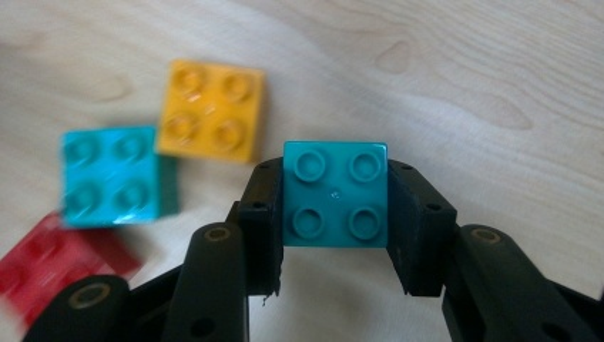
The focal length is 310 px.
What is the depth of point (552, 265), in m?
0.115
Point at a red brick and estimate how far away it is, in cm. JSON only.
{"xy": [54, 262], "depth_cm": 10.0}
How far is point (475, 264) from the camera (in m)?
0.061
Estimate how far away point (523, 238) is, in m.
0.116
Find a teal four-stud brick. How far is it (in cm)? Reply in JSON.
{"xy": [335, 194], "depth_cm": 9.0}
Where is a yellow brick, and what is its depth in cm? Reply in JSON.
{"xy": [212, 110], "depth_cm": 10.2}
